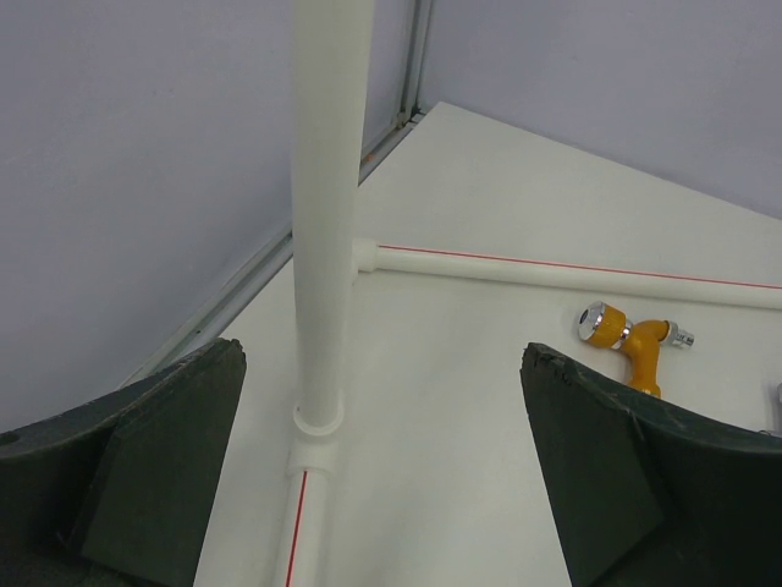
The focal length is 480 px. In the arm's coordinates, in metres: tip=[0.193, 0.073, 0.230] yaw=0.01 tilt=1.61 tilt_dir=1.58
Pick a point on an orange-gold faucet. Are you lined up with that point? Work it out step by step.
Orange-gold faucet: pixel (604, 327)
Going straight down, the gripper lands at: (348, 546)
Offset right in the picture: about 0.215 m
Offset up in the picture: about 0.172 m
Picture right, in the arm's axes = (cos(yaw), sin(yaw)) = (cos(0.01), sin(0.01)) = (1.000, 0.010)
Picture up, in the arm's axes = (-sin(yaw), cos(yaw)) = (-0.010, 1.000)
Move = offset right * picture right + offset up * picture up = 0.215 * (1.000, 0.010) + 0.172 * (-0.010, 1.000) = (0.213, 0.174) m
Goal = tip + move = (0.193, 0.073) + (0.213, 0.174) = (0.406, 0.247) m
Length of the move = sqrt(0.213^2 + 0.174^2) = 0.275 m
Lined up (within 0.02 m)? 0.275 >= 0.02, so no
